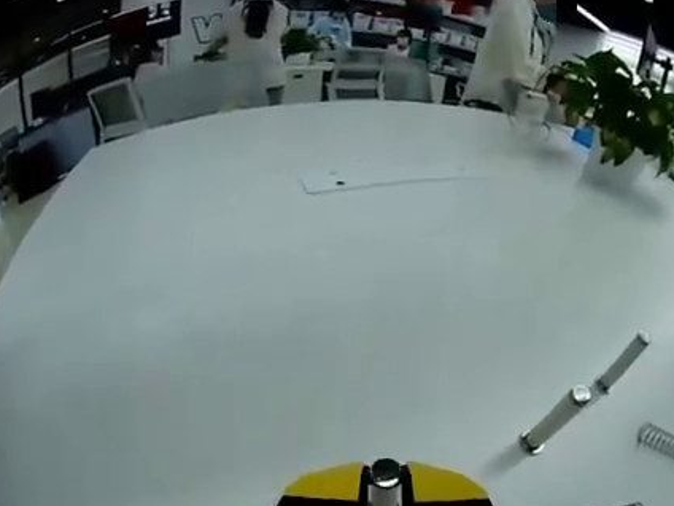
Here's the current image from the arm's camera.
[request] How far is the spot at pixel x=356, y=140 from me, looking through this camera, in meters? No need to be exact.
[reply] Its depth is about 0.60 m.
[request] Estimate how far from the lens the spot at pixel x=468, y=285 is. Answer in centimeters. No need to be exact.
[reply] I'd estimate 27 cm.
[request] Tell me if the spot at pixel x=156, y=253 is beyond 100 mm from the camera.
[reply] Yes.
